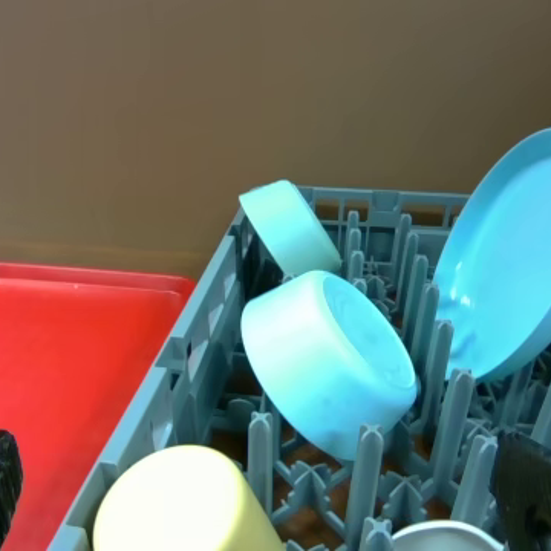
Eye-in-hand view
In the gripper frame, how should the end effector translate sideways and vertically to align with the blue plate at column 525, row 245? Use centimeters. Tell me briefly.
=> It's 19.3 cm to the right and 5.8 cm down.
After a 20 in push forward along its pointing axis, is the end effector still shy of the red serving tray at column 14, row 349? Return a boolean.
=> False
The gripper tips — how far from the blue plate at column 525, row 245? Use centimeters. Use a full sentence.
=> Measured from the fingertips, the blue plate at column 525, row 245 is 33.2 cm away.
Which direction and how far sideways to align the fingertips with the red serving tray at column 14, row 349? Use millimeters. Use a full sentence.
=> To line the gripper up with the red serving tray at column 14, row 349, it needs to move 220 mm to the left.
